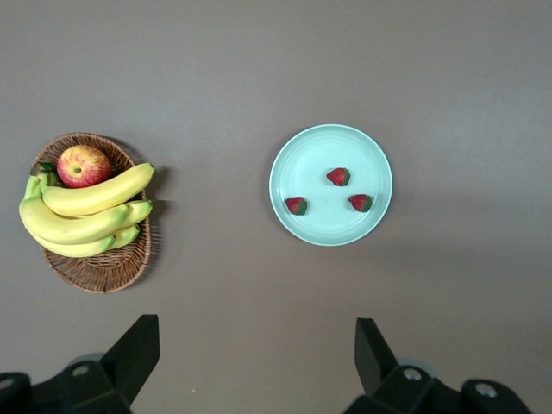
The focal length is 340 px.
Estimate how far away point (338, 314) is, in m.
0.605
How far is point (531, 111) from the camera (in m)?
0.528
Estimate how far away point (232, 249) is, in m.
0.598
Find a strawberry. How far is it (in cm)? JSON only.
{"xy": [340, 176], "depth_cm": 53.3}
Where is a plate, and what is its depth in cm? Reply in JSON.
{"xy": [326, 147], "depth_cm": 55.2}
